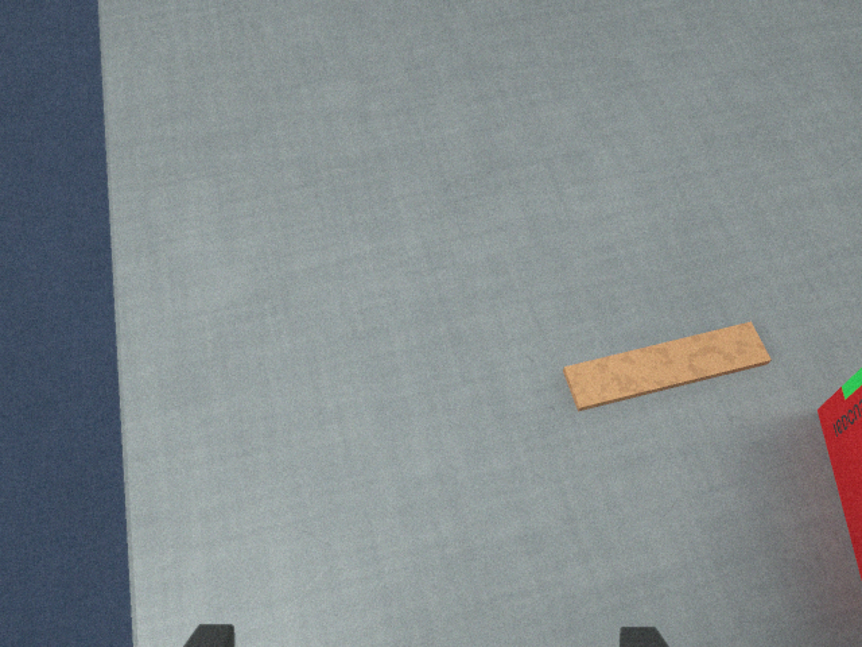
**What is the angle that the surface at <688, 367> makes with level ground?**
Roughly 0°.

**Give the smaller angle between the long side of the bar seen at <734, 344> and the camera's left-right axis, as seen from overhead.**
Roughly 14°.

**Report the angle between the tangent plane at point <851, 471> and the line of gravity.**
Roughly 0°.

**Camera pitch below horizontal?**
Roughly 61°.

